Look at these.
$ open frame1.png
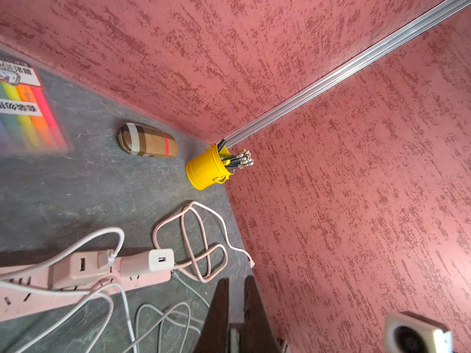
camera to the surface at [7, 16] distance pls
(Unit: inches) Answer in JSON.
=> {"estimate_in": 11.2}
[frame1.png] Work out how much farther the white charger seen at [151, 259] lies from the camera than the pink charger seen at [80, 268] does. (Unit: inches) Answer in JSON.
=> {"estimate_in": 2.3}
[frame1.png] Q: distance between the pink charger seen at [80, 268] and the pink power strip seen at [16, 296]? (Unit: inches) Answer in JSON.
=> {"estimate_in": 2.2}
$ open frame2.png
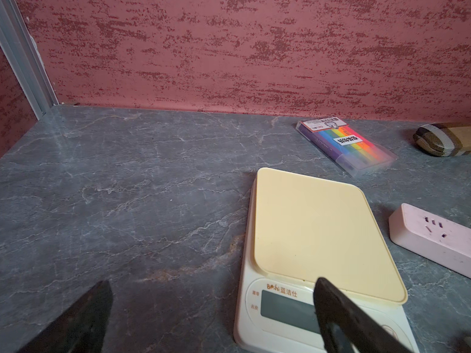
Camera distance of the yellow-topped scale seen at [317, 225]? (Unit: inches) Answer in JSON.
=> {"estimate_in": 8.5}
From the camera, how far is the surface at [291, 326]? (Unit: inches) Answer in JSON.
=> {"estimate_in": 6.5}
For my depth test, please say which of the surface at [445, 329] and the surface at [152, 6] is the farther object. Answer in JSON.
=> {"estimate": "surface at [152, 6]"}
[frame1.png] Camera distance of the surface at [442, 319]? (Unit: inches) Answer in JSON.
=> {"estimate_in": 21.5}
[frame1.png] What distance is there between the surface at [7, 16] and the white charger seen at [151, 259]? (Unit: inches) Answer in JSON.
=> {"estimate_in": 15.2}
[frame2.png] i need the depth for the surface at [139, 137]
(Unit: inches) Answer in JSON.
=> {"estimate_in": 12.6}
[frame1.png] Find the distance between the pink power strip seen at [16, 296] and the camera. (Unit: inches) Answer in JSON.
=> {"estimate_in": 7.6}
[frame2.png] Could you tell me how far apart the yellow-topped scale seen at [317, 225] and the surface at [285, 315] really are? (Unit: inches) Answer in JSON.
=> {"estimate_in": 3.3}
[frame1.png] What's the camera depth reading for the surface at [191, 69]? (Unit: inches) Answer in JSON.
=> {"estimate_in": 18.5}
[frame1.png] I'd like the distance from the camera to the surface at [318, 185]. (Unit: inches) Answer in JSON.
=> {"estimate_in": 28.0}
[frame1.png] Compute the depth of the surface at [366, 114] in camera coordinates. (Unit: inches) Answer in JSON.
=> {"estimate_in": 26.5}
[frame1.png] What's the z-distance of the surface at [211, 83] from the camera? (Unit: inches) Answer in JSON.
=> {"estimate_in": 21.1}
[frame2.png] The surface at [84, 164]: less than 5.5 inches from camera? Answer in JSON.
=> {"estimate": false}
